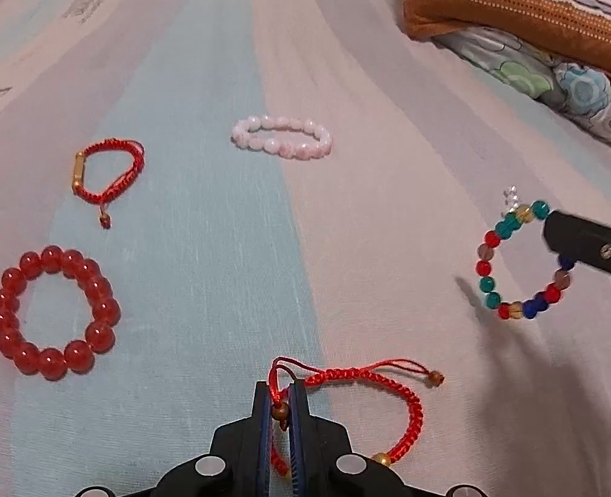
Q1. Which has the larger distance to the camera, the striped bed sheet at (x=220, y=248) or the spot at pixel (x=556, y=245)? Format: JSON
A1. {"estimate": "striped bed sheet at (x=220, y=248)"}

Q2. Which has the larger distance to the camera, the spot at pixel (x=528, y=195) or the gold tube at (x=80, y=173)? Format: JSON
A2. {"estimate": "spot at pixel (x=528, y=195)"}

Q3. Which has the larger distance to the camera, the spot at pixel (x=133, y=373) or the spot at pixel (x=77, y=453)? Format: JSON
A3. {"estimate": "spot at pixel (x=133, y=373)"}

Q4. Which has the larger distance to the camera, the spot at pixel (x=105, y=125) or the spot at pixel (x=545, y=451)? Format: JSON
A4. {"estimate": "spot at pixel (x=105, y=125)"}

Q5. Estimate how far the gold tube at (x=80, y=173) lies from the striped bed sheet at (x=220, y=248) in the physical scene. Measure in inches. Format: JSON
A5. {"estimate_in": 4.7}

